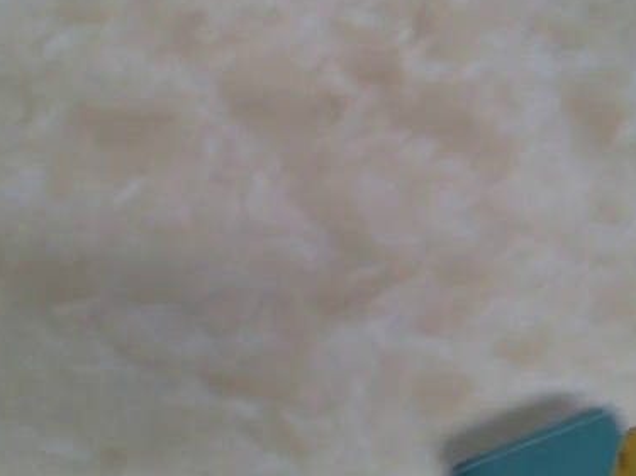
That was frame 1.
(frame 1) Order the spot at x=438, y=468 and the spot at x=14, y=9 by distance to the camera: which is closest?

spot at x=438, y=468

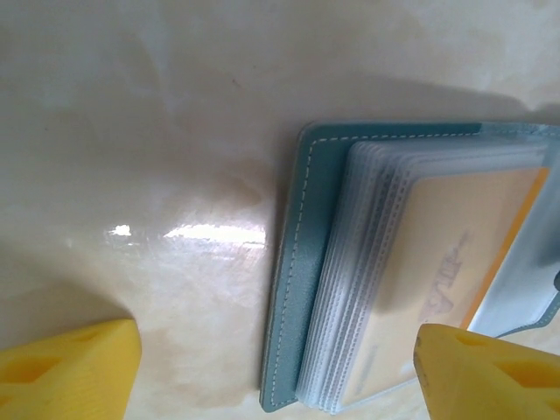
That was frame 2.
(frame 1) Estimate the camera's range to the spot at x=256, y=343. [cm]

28.9

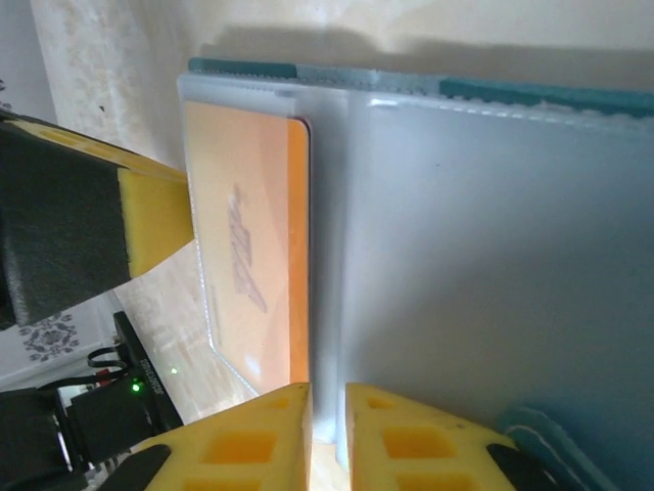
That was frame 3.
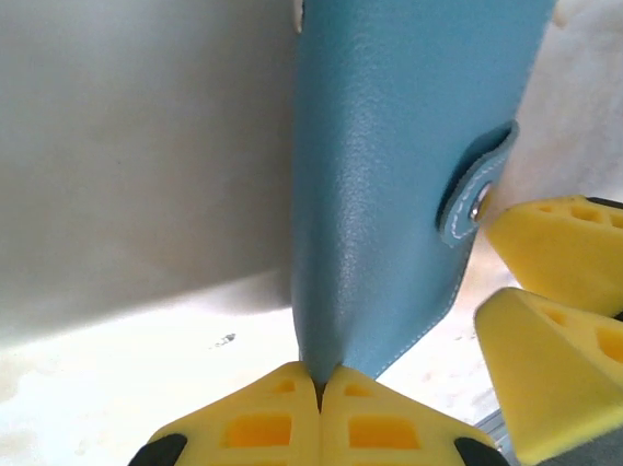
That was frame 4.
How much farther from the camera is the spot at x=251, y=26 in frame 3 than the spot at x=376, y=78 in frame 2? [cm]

2.6

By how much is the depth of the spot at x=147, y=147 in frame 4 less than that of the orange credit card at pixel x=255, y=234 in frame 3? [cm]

2.3

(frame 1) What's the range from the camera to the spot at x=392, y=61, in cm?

39.3

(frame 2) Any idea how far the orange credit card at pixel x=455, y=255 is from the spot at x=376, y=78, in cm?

5.4

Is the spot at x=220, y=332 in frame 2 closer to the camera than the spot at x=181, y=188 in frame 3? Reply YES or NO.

YES

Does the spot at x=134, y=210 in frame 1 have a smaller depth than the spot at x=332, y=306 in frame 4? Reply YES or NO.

NO

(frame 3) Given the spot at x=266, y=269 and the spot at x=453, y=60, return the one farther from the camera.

spot at x=266, y=269

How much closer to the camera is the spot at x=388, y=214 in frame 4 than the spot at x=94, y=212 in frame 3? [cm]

3.2

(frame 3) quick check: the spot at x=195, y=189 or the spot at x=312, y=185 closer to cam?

spot at x=312, y=185

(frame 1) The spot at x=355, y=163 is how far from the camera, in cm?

34.9

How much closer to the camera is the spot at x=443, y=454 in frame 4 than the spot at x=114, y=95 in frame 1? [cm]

28.5

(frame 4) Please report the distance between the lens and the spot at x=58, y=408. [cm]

9.9

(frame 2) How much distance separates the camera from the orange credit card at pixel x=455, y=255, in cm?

9.7

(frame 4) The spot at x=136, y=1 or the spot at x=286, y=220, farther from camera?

spot at x=286, y=220

